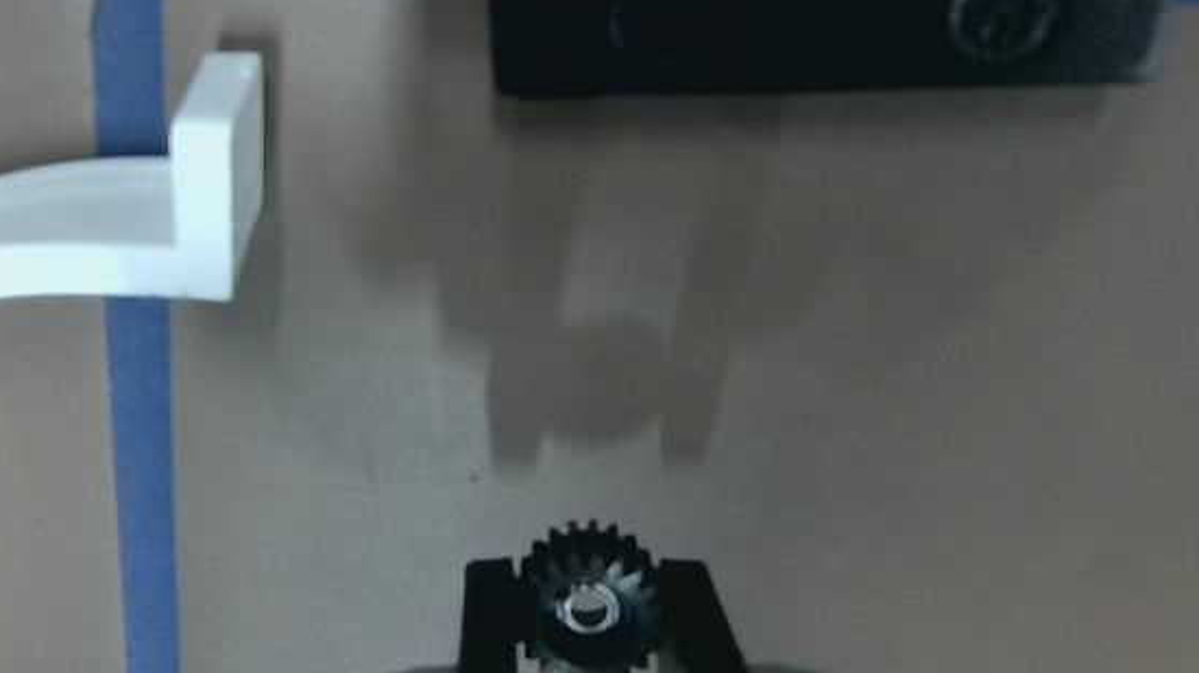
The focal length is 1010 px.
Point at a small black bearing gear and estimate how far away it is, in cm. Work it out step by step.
Location: (591, 578)
Edge pixels: (537, 608), (656, 601)
Span in the image = sqrt((656 - 537)^2 + (608 - 601)^2) = 119 px
Actual span: about 1.7 cm
Depth = focal length * actual span / span in the image = 1010 * 1.7 / 119 = 14.4 cm
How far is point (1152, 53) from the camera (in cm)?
13.2
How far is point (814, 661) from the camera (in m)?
0.196
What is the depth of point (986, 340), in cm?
16.3
